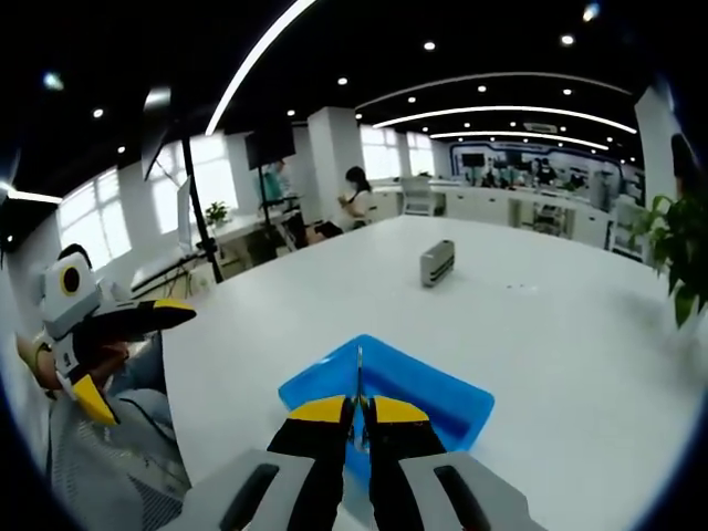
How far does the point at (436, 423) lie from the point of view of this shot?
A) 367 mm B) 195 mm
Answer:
B
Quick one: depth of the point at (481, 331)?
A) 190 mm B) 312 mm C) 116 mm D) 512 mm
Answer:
B
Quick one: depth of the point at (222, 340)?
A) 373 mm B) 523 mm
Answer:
A
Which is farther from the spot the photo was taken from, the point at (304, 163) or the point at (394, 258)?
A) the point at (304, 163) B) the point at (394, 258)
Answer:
A
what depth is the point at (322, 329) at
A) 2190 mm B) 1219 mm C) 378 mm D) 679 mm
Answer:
C
